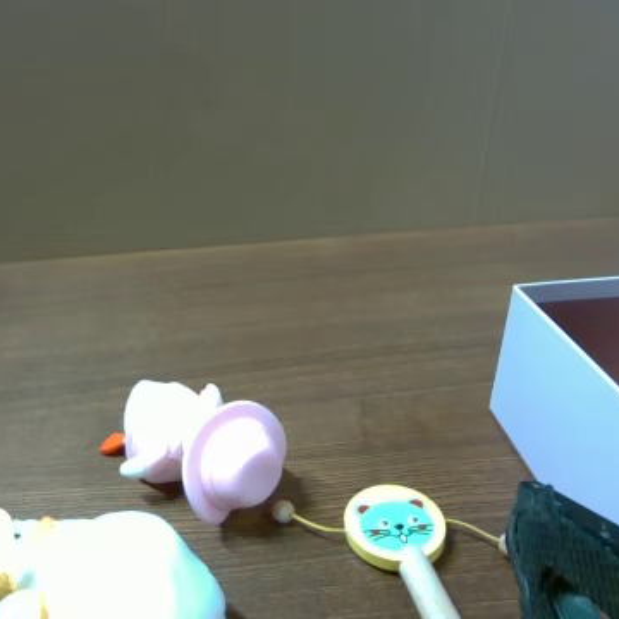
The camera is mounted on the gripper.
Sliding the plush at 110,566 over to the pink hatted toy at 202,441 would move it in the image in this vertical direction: up.
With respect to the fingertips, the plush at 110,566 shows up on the left side of the frame.
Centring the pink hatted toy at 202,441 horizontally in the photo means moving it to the right.
